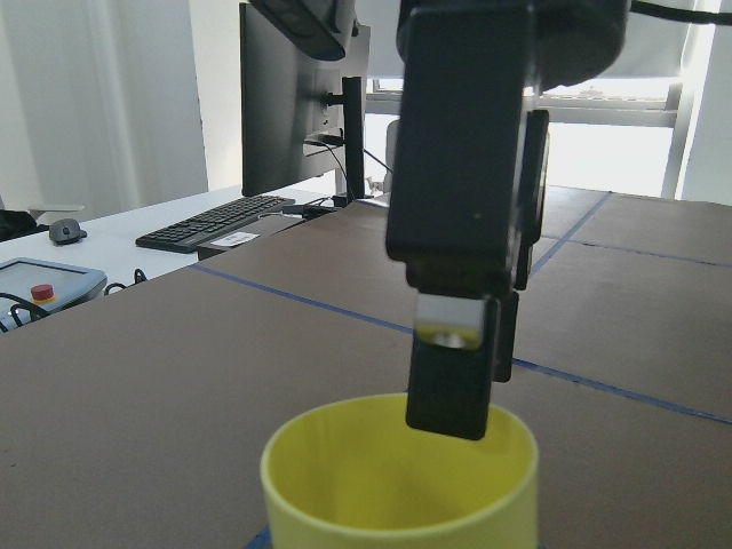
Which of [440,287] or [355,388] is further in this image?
[355,388]

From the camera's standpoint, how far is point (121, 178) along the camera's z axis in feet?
7.57

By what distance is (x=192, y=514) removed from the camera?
32.9 cm

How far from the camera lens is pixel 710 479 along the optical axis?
0.35 meters

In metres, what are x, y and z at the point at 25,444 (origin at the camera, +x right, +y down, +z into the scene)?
(-0.250, 0.123, 0.388)

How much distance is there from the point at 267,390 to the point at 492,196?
37.1cm

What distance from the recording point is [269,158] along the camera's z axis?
97.5 cm

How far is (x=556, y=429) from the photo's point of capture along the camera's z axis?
0.41 m

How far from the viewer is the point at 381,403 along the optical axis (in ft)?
0.57

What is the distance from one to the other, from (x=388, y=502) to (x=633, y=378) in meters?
0.38

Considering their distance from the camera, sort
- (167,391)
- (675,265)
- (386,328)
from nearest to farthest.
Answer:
(167,391) < (386,328) < (675,265)

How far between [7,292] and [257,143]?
1.517ft

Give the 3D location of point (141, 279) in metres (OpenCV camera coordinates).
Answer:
(-0.312, 0.004, 0.738)

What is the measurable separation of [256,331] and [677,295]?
1.629 ft

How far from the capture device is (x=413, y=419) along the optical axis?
148 millimetres

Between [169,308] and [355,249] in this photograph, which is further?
[355,249]

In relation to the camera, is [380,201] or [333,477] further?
[380,201]

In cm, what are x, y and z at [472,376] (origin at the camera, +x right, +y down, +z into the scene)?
(2.9, 2.7, 14.2)

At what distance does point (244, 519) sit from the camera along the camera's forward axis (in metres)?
0.33

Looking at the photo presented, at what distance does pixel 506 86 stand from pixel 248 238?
0.86 metres

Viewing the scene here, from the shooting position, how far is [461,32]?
0.400 ft

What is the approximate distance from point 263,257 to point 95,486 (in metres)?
0.44

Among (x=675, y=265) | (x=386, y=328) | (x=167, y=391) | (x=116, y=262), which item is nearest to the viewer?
(x=167, y=391)
